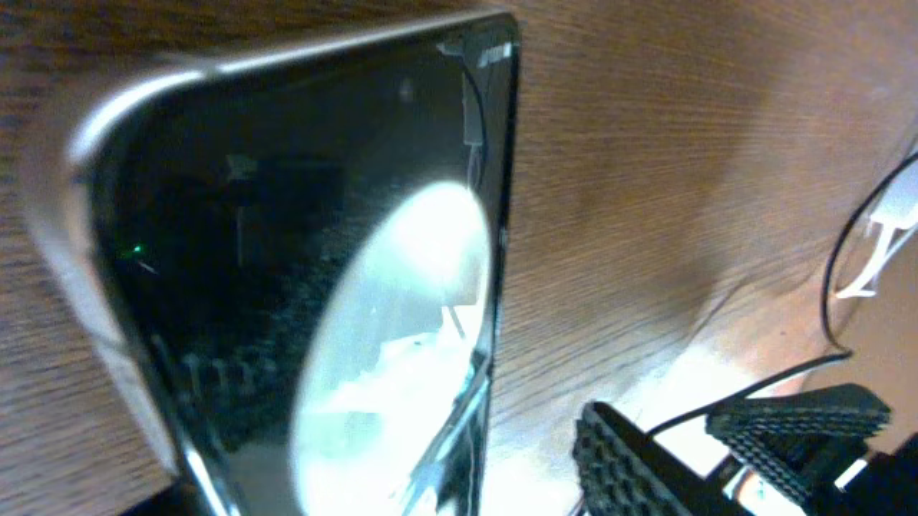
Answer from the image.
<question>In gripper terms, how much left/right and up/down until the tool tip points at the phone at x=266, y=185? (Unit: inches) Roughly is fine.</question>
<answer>Left 1 in / up 2 in.</answer>
